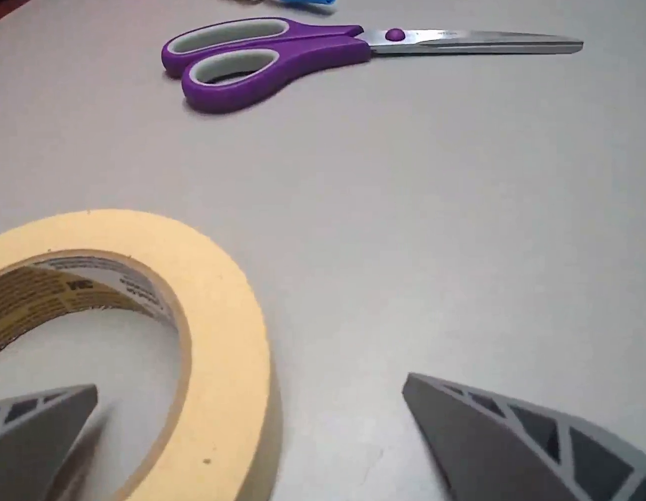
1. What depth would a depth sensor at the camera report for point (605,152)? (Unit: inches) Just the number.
7.3
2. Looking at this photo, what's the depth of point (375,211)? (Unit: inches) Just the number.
6.6
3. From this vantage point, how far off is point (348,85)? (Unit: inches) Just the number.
8.9
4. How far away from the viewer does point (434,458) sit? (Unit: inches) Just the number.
4.4
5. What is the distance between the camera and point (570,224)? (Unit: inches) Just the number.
6.3
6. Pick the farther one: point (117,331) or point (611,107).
point (611,107)
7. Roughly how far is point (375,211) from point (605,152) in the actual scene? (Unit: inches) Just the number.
3.7
